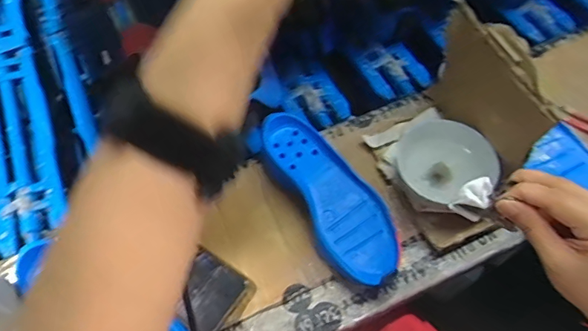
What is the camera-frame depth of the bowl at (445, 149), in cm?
54.4
